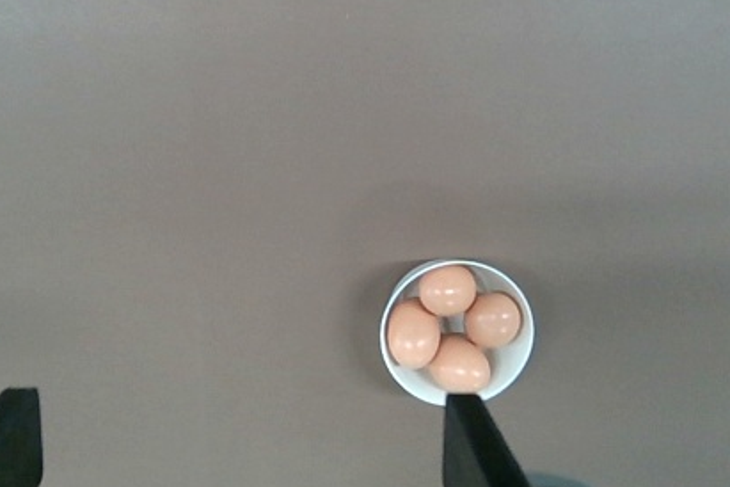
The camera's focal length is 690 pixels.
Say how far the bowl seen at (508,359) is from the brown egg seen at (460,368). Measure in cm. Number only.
4.3
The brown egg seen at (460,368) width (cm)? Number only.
4.4
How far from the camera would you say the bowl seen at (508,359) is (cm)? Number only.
53.3
